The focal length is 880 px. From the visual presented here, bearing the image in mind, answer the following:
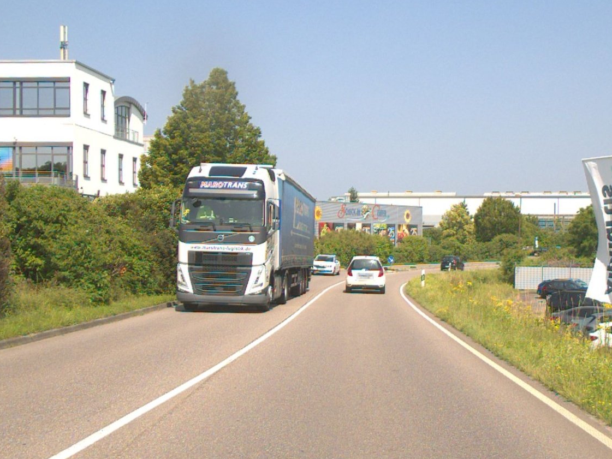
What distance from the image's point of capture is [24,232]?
76.5 feet

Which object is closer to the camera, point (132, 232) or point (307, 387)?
point (307, 387)

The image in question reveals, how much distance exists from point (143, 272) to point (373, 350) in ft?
43.7

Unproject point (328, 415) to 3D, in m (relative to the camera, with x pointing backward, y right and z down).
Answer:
(-8.46, 0.22, 1.71)

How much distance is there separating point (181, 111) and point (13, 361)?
120 feet

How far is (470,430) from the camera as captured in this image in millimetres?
7740

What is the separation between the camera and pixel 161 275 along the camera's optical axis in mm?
28413

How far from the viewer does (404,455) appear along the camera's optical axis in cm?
688

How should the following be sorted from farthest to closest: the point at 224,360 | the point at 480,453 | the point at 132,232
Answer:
the point at 132,232 > the point at 224,360 > the point at 480,453

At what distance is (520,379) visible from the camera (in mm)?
11077

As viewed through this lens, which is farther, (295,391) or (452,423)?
(295,391)

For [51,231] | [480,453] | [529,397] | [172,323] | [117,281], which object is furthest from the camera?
[117,281]

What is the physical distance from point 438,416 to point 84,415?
3410 millimetres

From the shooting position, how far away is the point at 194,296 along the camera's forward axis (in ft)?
79.0

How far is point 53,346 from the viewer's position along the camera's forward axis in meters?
15.6

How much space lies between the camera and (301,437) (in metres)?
7.43

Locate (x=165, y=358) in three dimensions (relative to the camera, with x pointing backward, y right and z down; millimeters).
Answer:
(-13342, -2097, 1849)

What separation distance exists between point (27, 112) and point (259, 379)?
180 ft

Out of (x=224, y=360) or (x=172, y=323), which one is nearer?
(x=224, y=360)

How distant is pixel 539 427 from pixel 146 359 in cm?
709

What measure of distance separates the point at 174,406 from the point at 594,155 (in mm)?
15882

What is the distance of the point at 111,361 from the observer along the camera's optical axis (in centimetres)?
1324

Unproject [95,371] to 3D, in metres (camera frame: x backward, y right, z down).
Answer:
(-12.04, -2.83, 1.83)
